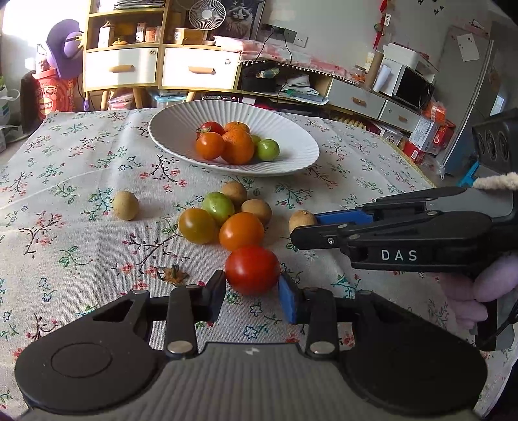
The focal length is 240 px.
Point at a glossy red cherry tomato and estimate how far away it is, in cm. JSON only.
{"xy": [252, 269], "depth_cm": 13.9}
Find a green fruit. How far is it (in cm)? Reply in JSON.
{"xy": [268, 151], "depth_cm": 26.4}
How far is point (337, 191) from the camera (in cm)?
29.8
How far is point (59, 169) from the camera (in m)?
0.218
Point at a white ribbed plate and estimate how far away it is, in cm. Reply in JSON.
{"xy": [173, 126], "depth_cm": 27.6}
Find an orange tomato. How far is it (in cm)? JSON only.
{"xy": [242, 230], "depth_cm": 18.6}
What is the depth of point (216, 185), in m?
0.254
